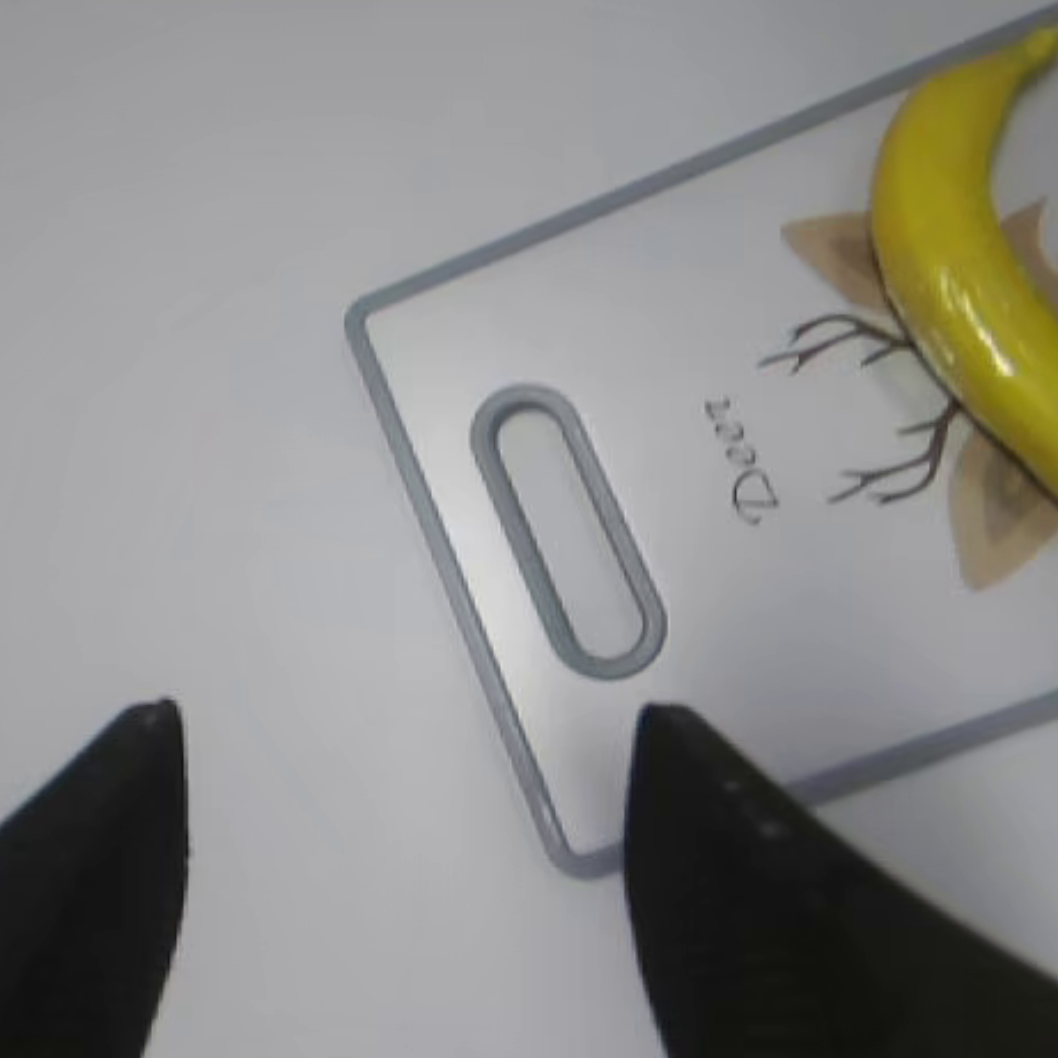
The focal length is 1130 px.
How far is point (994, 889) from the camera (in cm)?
36.0
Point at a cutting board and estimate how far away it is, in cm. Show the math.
Position in the image: (694, 478)
Edge pixels: (723, 148), (955, 755)
Size in the image = √((955 − 723)² + (755 − 148)²) = 650 px
Real size ≈ 22.2 cm
Depth = focal length × real size ÷ size in the image = 1130 × 22.2 ÷ 650 = 38.6 cm
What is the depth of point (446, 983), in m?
0.379
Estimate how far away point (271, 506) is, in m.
0.418
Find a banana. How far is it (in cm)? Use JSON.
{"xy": [976, 315], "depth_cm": 35.5}
